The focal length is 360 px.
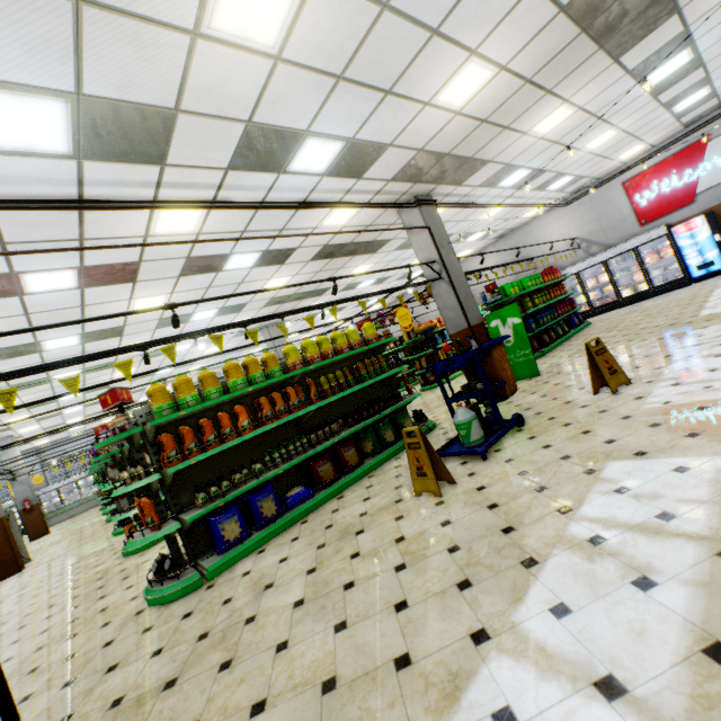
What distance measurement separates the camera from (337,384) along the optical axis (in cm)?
619

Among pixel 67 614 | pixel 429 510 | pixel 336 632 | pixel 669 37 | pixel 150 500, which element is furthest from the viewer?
pixel 669 37

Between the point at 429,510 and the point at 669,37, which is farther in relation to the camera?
the point at 669,37

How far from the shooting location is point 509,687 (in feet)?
5.27

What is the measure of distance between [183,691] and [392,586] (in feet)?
5.14

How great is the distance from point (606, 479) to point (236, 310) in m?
11.3

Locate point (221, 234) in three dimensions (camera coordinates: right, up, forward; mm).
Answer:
(-2685, 2424, 6957)

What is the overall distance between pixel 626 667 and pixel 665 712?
195mm

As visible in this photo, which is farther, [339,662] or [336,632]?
[336,632]

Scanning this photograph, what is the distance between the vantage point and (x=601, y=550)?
7.17ft

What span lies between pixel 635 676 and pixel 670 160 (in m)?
17.0

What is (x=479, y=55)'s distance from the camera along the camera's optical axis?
503cm

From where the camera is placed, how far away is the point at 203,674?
2.54 meters

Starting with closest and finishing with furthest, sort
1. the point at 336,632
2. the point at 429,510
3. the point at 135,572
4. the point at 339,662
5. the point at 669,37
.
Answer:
the point at 339,662 → the point at 336,632 → the point at 429,510 → the point at 135,572 → the point at 669,37

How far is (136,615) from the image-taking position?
13.0ft

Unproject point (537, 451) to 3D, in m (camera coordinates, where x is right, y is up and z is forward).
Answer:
(1.96, -1.00, 3.98)

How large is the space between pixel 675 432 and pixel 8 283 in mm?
9060

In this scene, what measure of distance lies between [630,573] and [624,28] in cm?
793

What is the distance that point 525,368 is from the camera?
26.3 ft

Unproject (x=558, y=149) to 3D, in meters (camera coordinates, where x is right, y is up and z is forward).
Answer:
(5.21, 5.56, 9.49)

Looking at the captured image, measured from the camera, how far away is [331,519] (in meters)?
4.43

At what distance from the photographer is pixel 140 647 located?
3.25m

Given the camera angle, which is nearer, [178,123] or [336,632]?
[336,632]
